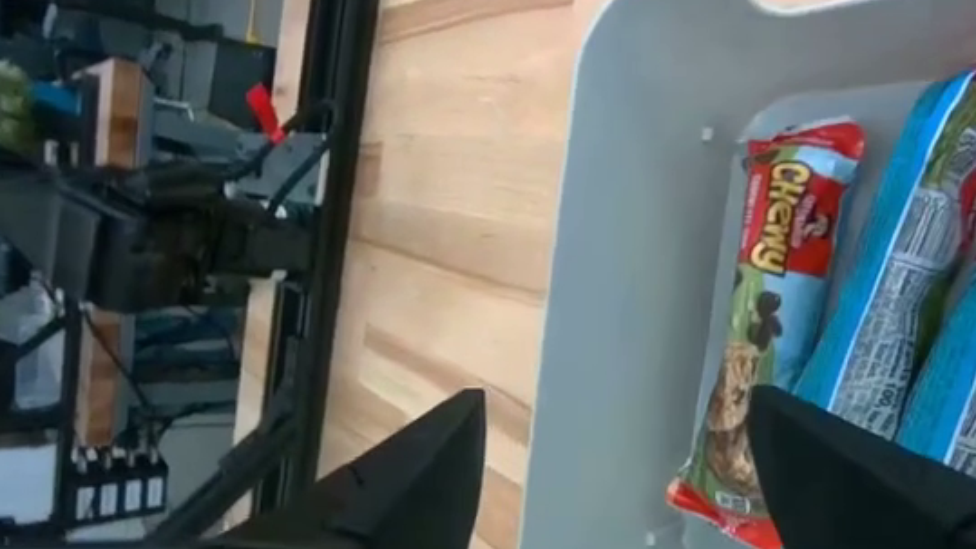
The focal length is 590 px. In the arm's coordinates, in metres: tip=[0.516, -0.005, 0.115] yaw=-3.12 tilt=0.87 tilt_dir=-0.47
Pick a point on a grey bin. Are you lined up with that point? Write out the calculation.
Grey bin: pixel (632, 212)
Going straight down, the gripper lands at: (821, 386)
Error right in the picture: about -0.048 m
Error up in the picture: about 0.051 m
Picture right, in the arm's axes = (cos(yaw), sin(yaw)) = (cos(-3.12), sin(-3.12)) = (-1.000, -0.022)
Picture up, in the arm's axes = (-sin(yaw), cos(yaw)) = (0.022, -1.000)
Move = error right * picture right + error up * picture up = -0.048 * (-1.000, -0.022) + 0.051 * (0.022, -1.000) = (0.049, -0.050) m
Target = tip + move = (0.516, -0.005) + (0.049, -0.050) = (0.565, -0.055) m
Length of the move = sqrt(0.049^2 + (-0.050)^2) = 0.070 m
Lined up (within 0.02 m)? 0.070 >= 0.02, so no
